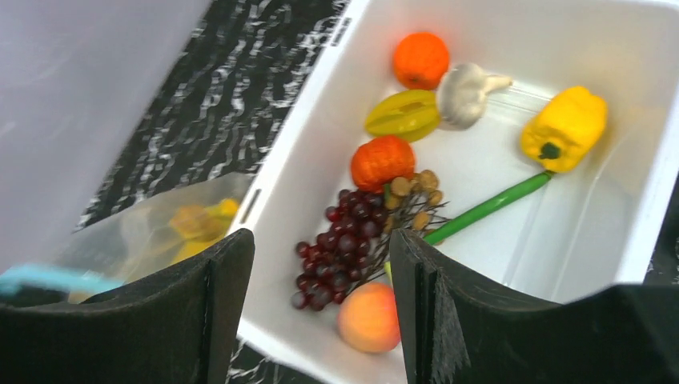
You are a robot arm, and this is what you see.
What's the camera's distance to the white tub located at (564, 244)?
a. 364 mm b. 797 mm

a

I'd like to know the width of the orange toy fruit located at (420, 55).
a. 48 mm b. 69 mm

b

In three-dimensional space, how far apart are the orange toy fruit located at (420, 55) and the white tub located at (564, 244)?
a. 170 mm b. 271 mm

b

